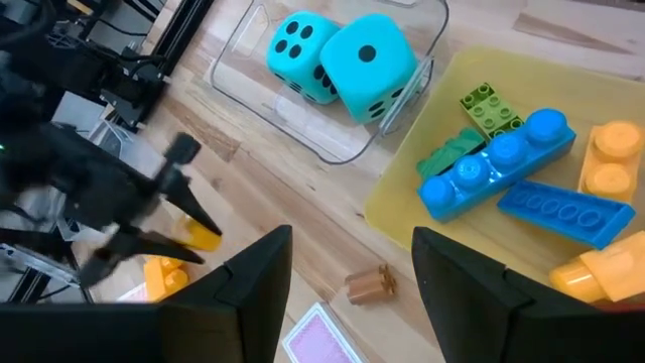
Operator: Determine how far the end effector tips are from the small blue brick seen at (520,151). (in millimetres) No need to be exact.
Robot: Roughly 209 millimetres.
Operator: my fingertips and the chunky orange-yellow plastic brick seen at (608,182), less than 100 millimetres apart?
Robot: Nope.
